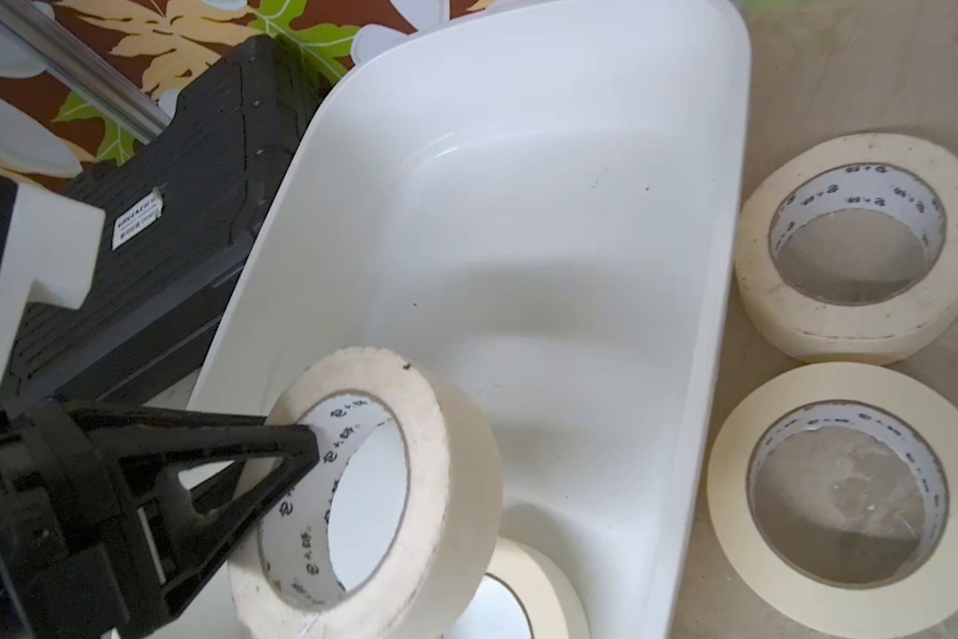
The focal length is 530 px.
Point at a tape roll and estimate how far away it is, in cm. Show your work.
Position in the image: (895, 176)
Edges: (857, 360), (867, 134)
Apparent span = √((867 − 857)² + (360 − 134)²) = 226 px
True span ≈ 11.9 cm
Distance from the camera = focal length × true span ÷ apparent span = 530 × 11.9 ÷ 226 = 27.9 cm
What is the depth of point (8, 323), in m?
0.151
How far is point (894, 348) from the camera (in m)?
0.264
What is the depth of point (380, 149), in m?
0.447
